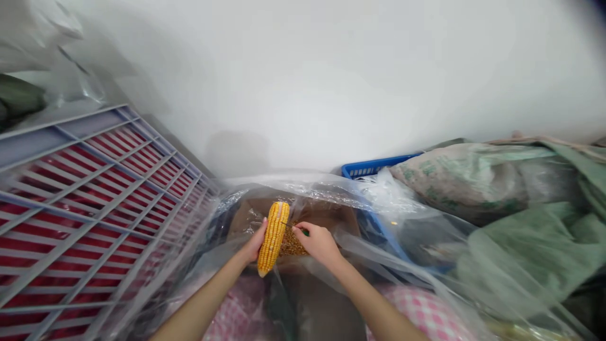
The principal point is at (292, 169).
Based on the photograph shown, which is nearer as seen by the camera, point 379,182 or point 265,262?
point 265,262

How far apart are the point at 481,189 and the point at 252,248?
548mm

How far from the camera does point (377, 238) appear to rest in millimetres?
373

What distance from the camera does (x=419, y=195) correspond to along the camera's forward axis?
0.47m

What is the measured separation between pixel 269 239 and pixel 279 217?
6.9 cm

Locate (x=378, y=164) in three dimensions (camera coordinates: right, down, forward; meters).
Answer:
(0.368, -0.030, 0.637)

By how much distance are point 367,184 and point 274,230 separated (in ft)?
1.18

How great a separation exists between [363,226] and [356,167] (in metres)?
0.32

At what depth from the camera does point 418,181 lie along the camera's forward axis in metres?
0.47

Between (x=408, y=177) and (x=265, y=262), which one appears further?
(x=408, y=177)

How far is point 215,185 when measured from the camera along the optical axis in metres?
0.58

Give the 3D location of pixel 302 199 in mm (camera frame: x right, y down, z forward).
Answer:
(40, 159, 600)

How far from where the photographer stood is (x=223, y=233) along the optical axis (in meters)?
0.55

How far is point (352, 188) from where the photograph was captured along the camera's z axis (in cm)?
52.6

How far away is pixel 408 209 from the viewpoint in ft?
1.29

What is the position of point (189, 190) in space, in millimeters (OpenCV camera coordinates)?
(-309, 82, 444)

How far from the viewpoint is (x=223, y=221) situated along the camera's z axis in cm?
56.8

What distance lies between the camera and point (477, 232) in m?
0.28

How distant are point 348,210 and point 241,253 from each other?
428mm

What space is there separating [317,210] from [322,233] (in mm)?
320
